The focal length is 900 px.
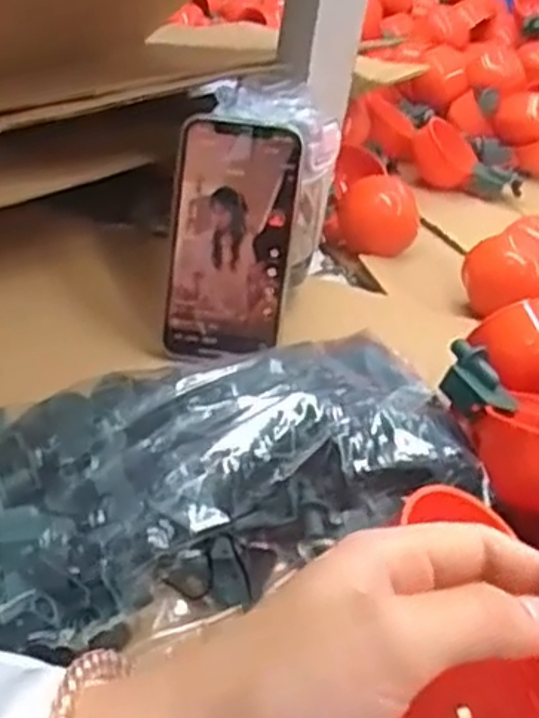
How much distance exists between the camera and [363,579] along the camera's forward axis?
0.25m

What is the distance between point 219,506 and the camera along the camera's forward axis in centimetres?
38.7

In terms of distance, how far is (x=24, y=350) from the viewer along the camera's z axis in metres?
0.62

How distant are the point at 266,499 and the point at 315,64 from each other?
30.9 cm

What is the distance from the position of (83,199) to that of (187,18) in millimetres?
503

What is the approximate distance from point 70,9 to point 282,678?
0.59 metres

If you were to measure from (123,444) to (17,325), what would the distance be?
0.824 feet

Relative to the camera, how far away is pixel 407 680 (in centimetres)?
23.0

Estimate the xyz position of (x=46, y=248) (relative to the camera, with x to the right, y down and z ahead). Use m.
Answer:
(-0.158, -0.078, 0.623)

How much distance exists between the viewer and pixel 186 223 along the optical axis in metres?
0.53

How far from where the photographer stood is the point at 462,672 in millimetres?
270

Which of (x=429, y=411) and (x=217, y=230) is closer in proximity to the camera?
(x=429, y=411)

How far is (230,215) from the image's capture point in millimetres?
522

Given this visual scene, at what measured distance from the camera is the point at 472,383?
0.47 meters

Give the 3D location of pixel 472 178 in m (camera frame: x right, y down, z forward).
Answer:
(0.186, -0.166, 0.814)

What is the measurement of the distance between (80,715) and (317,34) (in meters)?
0.45

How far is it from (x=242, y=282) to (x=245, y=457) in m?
0.16

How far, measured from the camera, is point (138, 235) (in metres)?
0.64

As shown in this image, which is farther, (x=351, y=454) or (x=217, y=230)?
(x=217, y=230)

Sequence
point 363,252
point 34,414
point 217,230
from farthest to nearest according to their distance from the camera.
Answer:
point 363,252 > point 217,230 > point 34,414

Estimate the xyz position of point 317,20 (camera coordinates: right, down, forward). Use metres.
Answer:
(0.031, -0.218, 0.556)

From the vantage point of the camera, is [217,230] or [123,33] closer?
[217,230]

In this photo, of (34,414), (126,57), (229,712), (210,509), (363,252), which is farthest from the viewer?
(126,57)
